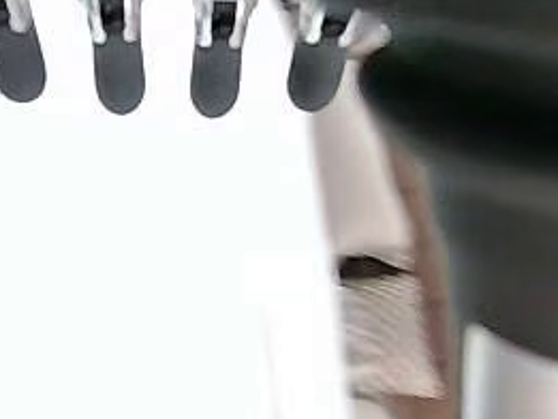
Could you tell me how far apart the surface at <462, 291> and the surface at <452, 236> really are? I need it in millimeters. roughly 11 millimetres
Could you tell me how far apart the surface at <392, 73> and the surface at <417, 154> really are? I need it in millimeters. roughly 10 millimetres
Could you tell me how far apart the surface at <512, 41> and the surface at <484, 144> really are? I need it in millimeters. roughly 12 millimetres
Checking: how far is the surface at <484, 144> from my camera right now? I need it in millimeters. The camera is 77 millimetres from the surface at <484, 144>.
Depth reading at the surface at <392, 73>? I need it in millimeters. 81 millimetres from the camera.
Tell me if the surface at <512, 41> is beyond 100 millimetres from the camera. no
